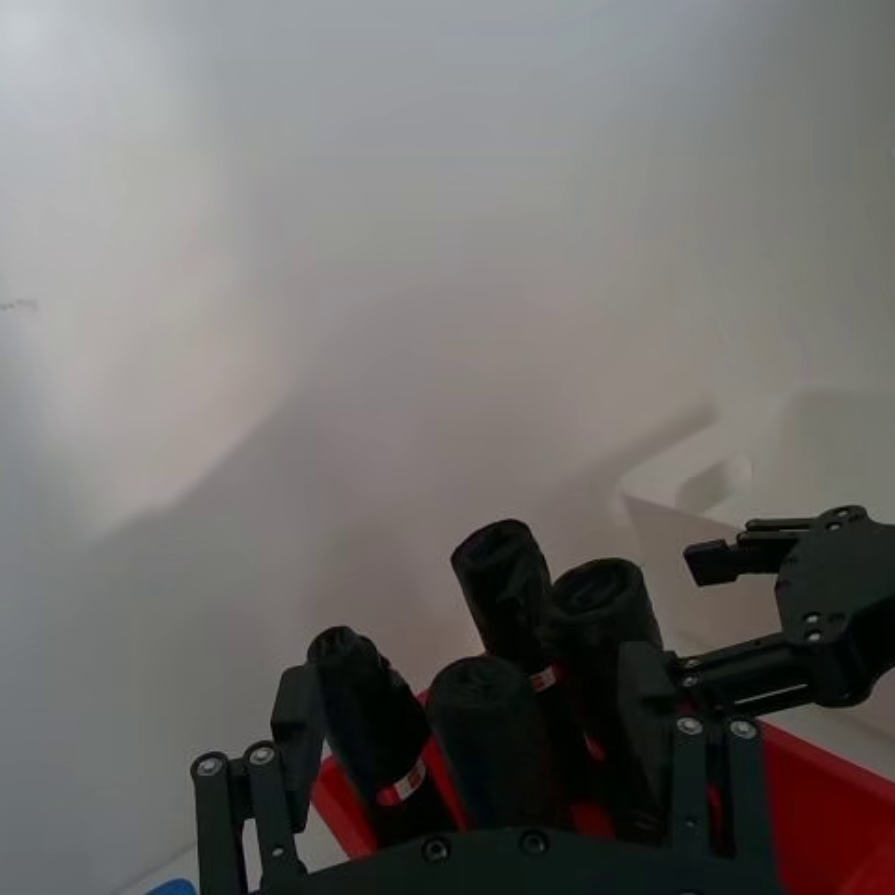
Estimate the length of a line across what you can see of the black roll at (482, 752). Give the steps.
True size ≈ 3.6 cm
Endpoints: (447, 763), (545, 734)
Size in the image = √((545 - 447)² + (763 - 734)²) = 102 px
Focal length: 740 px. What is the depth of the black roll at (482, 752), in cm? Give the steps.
Depth = focal length × true size / size in the image = 740 × 3.6 / 102 = 26.1 cm
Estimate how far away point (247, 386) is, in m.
0.454
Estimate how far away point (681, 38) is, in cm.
57.9
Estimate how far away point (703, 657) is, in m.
0.245
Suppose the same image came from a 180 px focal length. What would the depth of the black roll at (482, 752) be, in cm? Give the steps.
Depth = focal length × true size / size in the image = 180 × 3.6 / 102 = 6.4 cm
